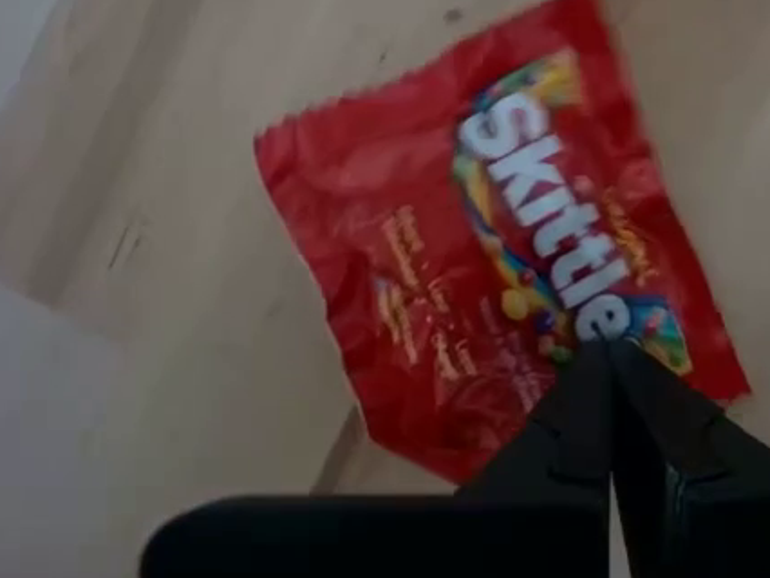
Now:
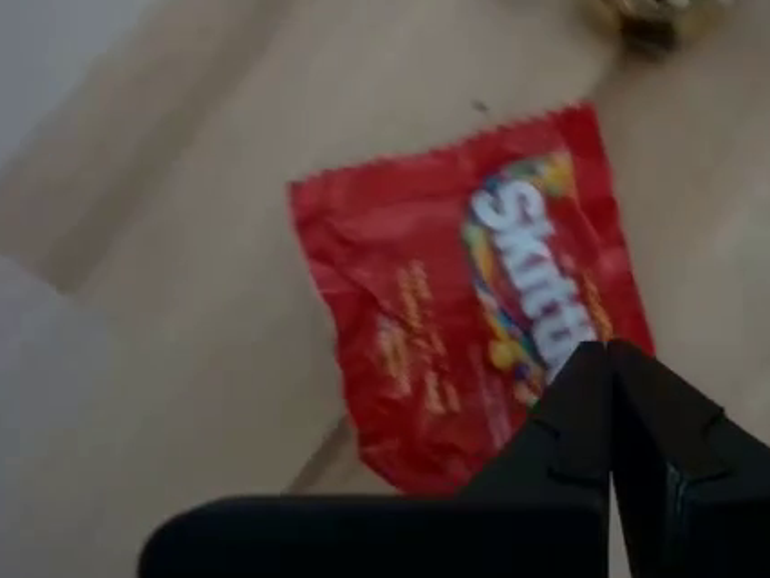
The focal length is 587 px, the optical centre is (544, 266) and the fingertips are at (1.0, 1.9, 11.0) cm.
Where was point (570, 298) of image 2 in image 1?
[589, 228]
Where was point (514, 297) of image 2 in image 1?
[522, 235]
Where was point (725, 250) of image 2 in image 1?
out of view
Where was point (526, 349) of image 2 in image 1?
[544, 294]
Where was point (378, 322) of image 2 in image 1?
[373, 284]
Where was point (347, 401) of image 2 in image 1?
[349, 378]
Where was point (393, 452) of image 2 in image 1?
[409, 428]
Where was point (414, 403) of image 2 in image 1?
[426, 371]
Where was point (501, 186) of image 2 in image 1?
[492, 105]
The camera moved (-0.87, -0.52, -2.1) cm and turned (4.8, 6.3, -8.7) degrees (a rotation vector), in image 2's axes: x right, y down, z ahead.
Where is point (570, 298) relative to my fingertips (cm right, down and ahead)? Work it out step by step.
Match in image 1: (589, 228)
Lens distortion: small
Without the rotation = (589, 228) rotated by (-4.8, -6.3, 8.7) degrees = (526, 279)
Disparity in x = 526 - 570 = -44 px
Pixels from centre = 526 - 544 = -18 px
Depth = (focal length * move right - pixels from centre * move ahead) / disparity = (587 * (-0.87) - (-18) * (-2.1)) / (-44) = (-510.69 - 37.8) / (-44) = -548.49 / (-44) = 12.5 cm
Right of the camera = (x - centre x) * depth / focal length = (570 - 544) * 12.5 / 587 = 0.6 cm
Down from the camera = (y - centre y) * depth / focal length = (298 - 266) * 12.5 / 587 = 0.7 cm
Offset = (right, down, depth) - fingertips = (0.6, 0.7, 12.5) - (1.0, 1.9, 11.0) = (-0.4, -1.2, 1.5) cm
If I closed now, would that point be between the fingertips? no
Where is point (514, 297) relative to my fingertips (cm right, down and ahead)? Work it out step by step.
Match in image 1: (522, 235)
Lens distortion: small
Without the rotation = (522, 235) rotated by (-4.8, -6.3, 8.7) degrees = (458, 276)
Disparity in x = 458 - 514 = -56 px
Pixels from centre = 458 - 544 = -86 px
Depth = (focal length * move right - pixels from centre * move ahead) / disparity = (587 * (-0.87) - (-86) * (-2.1)) / (-56) = (-510.69 - 180.6) / (-56) = -691.29 / (-56) = 12.3 cm
Right of the camera = (x - centre x) * depth / focal length = (514 - 544) * 12.3 / 587 = -0.6 cm
Down from the camera = (y - centre y) * depth / focal length = (297 - 266) * 12.3 / 587 = 0.6 cm
Offset = (right, down, depth) - fingertips = (-0.6, 0.6, 12.3) - (1.0, 1.9, 11.0) = (-1.6, -1.3, 1.3) cm
If I closed now, would that point be between the fingertips? no
